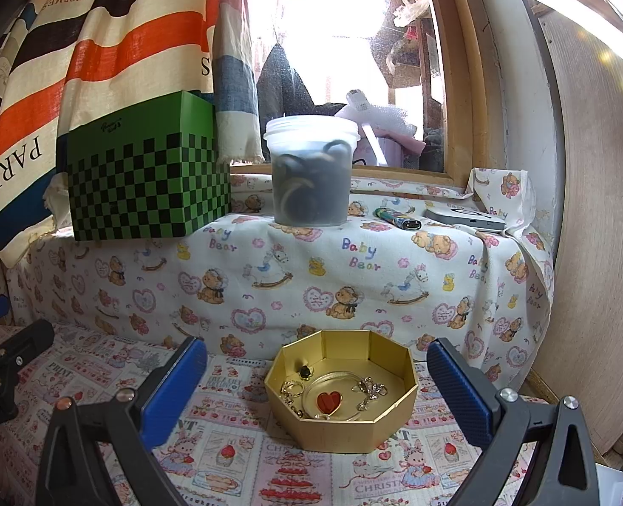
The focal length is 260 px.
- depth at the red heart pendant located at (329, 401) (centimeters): 19
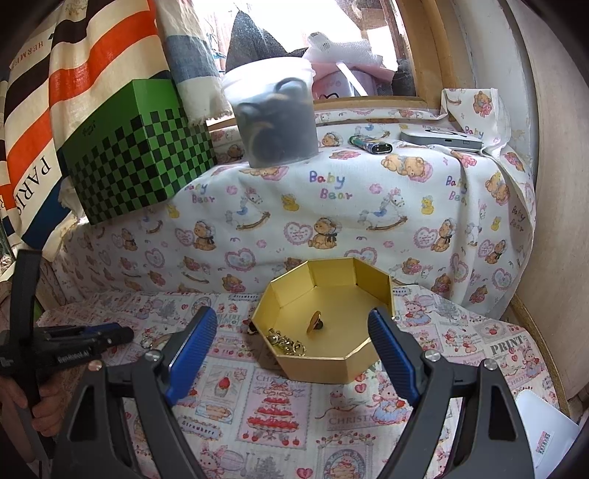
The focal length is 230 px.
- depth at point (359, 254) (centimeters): 23
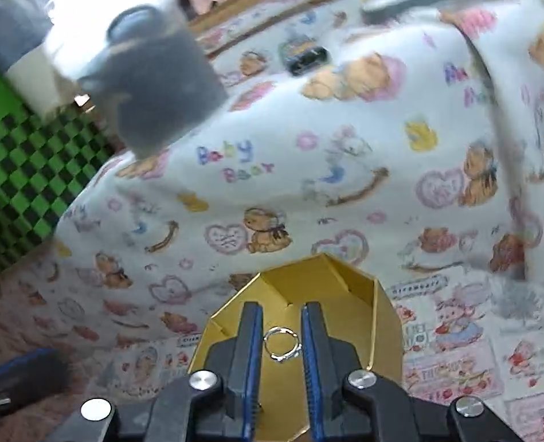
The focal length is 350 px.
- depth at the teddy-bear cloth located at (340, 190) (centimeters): 18
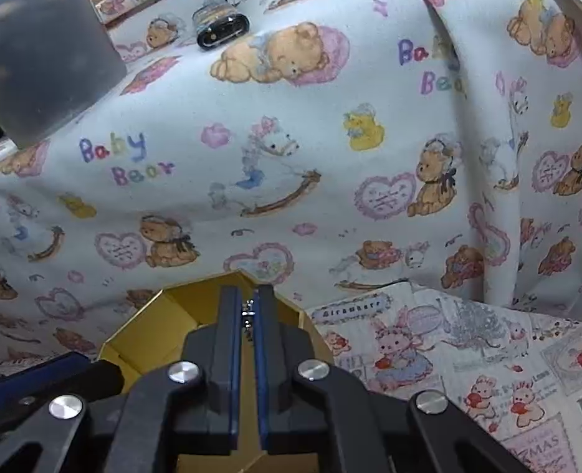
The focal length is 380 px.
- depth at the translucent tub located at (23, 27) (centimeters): 12
